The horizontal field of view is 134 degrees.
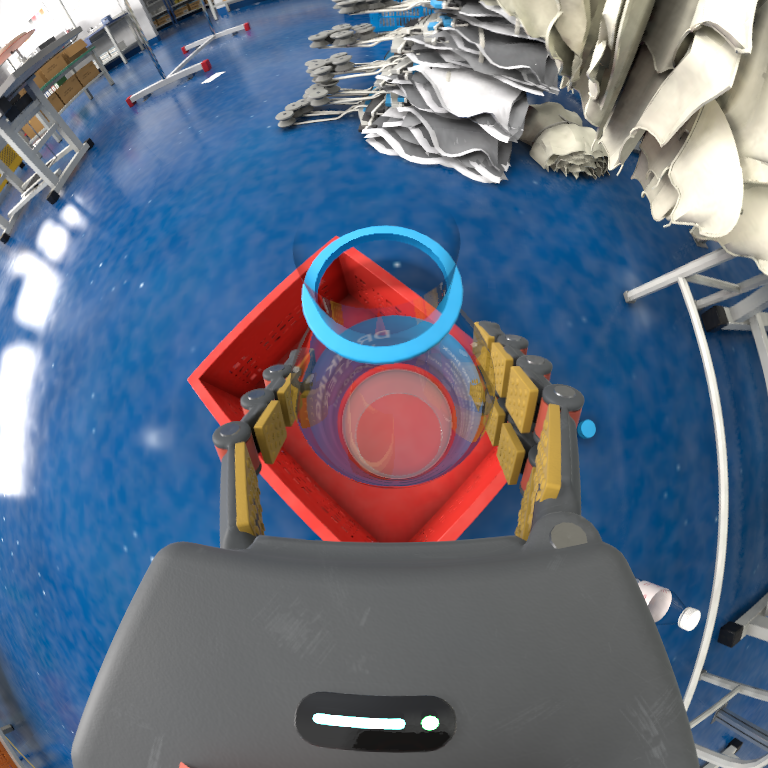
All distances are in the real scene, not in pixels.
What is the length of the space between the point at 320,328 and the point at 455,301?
28 mm

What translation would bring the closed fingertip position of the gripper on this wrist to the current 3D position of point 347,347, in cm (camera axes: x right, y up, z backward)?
(-1.2, 0.1, 10.7)

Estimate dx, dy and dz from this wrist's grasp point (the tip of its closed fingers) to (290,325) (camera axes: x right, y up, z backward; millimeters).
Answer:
(-164, 93, -369)

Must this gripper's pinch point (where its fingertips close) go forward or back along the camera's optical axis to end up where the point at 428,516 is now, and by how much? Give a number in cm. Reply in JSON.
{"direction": "forward", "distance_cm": 33.8}

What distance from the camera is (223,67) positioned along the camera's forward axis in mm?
1114

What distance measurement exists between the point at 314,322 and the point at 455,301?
2.9cm

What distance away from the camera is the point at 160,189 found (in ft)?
2.593

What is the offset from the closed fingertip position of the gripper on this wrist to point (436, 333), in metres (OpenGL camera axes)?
(0.005, 0.004, 0.107)

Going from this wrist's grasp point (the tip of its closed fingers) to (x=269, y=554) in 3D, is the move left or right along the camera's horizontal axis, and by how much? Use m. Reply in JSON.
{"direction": "left", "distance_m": 0.026}

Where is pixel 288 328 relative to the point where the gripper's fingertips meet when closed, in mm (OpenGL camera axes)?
(-168, 89, -370)

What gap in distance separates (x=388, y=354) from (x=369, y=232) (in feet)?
0.099

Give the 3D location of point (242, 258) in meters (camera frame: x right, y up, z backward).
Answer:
(-0.326, 0.289, -0.672)

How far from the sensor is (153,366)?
2.026 feet

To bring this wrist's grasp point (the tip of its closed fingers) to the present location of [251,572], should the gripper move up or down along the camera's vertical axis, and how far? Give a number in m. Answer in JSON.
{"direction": "down", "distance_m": 0.036}

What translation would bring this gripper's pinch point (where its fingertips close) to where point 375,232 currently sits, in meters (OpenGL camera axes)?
(-0.007, 0.028, 0.100)

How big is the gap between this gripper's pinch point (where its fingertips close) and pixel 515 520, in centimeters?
47.2

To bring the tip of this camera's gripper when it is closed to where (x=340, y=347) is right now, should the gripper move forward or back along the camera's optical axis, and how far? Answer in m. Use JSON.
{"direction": "back", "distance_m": 0.106}

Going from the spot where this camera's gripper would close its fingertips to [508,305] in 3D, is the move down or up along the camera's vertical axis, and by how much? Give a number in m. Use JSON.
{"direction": "up", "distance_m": 0.150}

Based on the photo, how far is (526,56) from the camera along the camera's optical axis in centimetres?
47.3

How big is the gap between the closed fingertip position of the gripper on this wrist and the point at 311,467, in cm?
41.7
